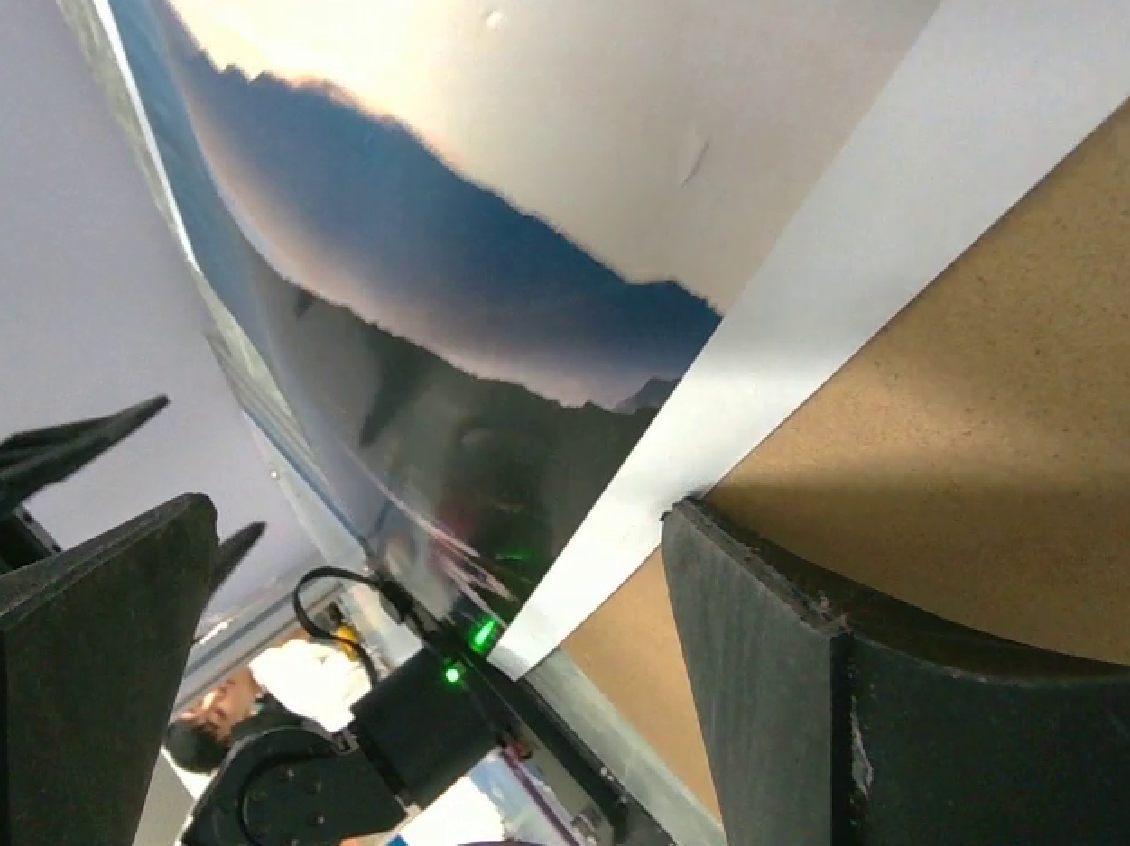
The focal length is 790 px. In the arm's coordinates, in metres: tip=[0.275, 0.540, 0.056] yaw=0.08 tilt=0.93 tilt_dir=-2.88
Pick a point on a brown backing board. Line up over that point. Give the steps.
Brown backing board: at (990, 475)
Going straight down, the gripper lands at: (577, 414)
Gap right in the picture ≈ 0.058 m
Gap up in the picture ≈ 0.058 m, ignoring height (the point only appears below the landing spot because of the viewpoint)
Picture right, in the arm's axes = (cos(yaw), sin(yaw)) = (cos(0.08), sin(0.08)) = (0.997, 0.080)
Picture up, in the arm's axes = (-sin(yaw), cos(yaw)) = (-0.080, 0.997)
Move = gap right × picture right + gap up × picture up = 0.058 × (0.997, 0.080) + 0.058 × (-0.080, 0.997) = (0.053, 0.062) m
Goal = tip + move = (0.275, 0.540) + (0.053, 0.062) = (0.328, 0.602) m
Length of the move = √(0.053² + 0.062²) = 0.082 m
Lined up to begin with (within 0.02 m)? 0.082 ≥ 0.02, so no
